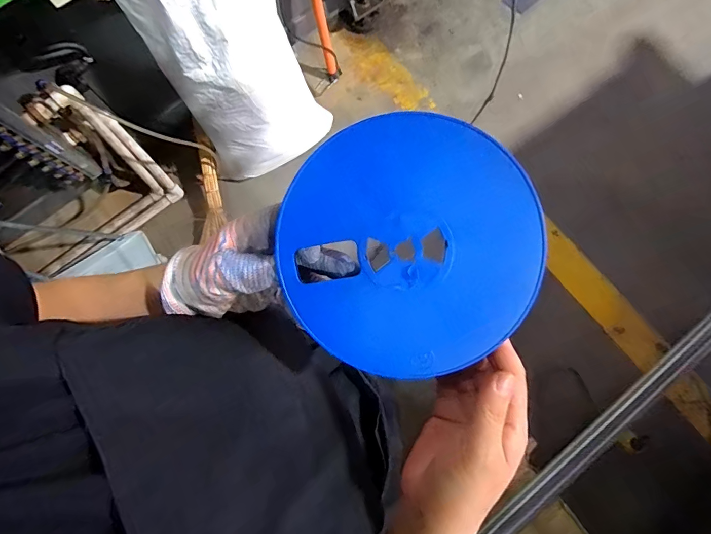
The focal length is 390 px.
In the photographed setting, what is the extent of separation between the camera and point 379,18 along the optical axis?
1.546m

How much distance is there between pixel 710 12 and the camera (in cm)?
151.5

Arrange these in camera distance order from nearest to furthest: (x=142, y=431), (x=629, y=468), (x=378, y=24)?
1. (x=142, y=431)
2. (x=629, y=468)
3. (x=378, y=24)

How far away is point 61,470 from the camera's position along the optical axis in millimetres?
183

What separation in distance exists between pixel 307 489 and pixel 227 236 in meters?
0.182

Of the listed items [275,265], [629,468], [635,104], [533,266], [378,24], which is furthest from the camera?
[635,104]

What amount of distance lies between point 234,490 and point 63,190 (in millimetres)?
1446

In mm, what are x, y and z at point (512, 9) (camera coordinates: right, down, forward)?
(652, -1073, 1574)

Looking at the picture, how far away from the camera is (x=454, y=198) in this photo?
0.248 meters

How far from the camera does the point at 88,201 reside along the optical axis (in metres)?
1.359

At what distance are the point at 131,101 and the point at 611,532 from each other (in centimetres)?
200.6

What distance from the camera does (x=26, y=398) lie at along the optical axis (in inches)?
7.54

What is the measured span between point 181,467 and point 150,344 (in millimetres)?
80

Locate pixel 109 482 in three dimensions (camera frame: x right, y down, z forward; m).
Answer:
(-0.119, 0.104, 0.190)

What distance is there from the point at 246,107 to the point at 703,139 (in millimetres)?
1930

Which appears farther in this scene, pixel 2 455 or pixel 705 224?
pixel 705 224

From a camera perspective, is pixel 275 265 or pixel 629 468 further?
pixel 629 468

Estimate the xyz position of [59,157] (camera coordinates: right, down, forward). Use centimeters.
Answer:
(-83.4, -31.0, 106.6)

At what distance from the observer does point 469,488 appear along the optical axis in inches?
9.64

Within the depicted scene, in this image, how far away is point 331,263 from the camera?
275 mm

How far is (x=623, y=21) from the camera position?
1.582 meters

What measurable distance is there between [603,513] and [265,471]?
1478 mm

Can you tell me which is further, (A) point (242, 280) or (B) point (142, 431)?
(A) point (242, 280)
